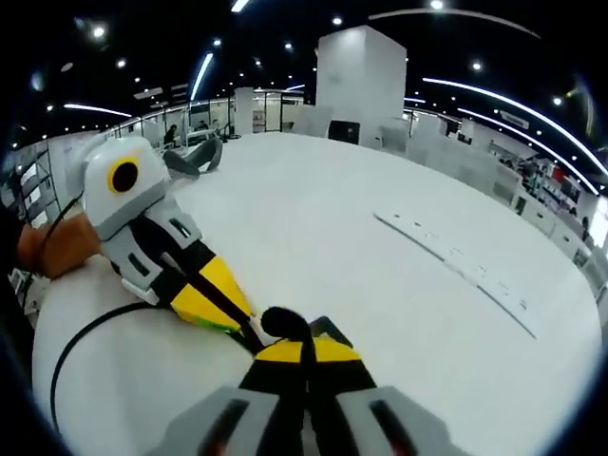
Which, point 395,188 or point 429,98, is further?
point 429,98

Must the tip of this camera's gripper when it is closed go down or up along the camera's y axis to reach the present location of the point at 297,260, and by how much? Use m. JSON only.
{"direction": "up", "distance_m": 0.036}

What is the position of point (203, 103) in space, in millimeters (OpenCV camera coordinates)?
(-3155, -4273, 4458)

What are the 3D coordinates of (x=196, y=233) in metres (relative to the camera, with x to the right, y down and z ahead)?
(-0.088, -0.007, 0.142)

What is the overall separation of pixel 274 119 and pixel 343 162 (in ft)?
20.499

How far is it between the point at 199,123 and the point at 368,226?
670.8 cm

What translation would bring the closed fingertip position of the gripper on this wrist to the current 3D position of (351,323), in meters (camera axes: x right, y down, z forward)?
(0.023, 0.007, 0.014)

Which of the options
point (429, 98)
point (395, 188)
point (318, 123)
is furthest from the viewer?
point (429, 98)

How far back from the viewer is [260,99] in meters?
5.026

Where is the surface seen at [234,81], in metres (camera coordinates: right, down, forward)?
(-2.186, -4.870, 4.313)

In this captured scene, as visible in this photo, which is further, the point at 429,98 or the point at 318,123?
the point at 429,98

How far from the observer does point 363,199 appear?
0.340 metres

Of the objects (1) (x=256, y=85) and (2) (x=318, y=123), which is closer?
(2) (x=318, y=123)

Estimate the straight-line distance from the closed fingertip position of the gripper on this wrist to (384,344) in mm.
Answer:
50

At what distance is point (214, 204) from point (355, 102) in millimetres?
2713

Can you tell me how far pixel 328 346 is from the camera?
9.3 cm

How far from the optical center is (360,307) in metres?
0.153

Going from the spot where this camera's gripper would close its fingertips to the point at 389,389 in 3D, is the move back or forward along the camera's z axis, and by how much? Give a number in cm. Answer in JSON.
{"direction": "back", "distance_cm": 7.7}

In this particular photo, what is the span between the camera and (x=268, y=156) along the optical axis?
2.060 ft

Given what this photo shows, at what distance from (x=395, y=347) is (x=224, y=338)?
0.410ft

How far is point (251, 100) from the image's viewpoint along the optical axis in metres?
4.939

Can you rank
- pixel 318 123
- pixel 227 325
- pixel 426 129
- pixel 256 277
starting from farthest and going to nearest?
pixel 426 129
pixel 318 123
pixel 256 277
pixel 227 325

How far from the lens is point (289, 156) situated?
0.630 metres

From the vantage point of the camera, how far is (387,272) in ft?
0.617

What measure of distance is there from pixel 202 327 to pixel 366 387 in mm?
126

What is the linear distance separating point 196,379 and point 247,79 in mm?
6791

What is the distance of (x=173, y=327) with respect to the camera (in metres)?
0.124
